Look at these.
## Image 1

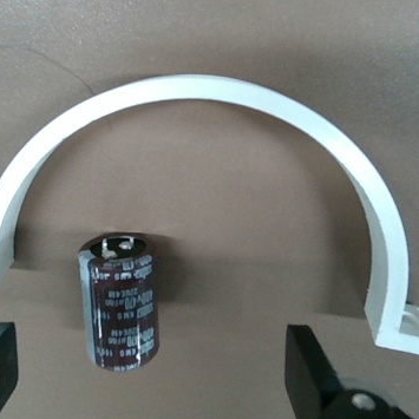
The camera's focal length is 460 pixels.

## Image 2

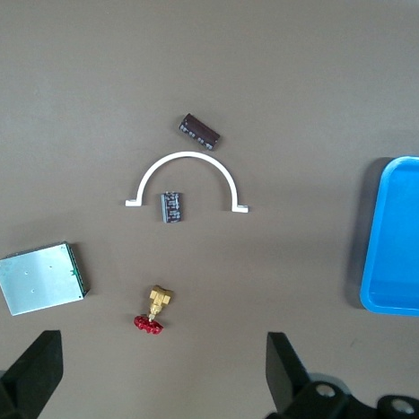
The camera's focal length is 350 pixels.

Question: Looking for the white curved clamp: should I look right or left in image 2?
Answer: Left.

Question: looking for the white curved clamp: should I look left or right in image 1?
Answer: Right.

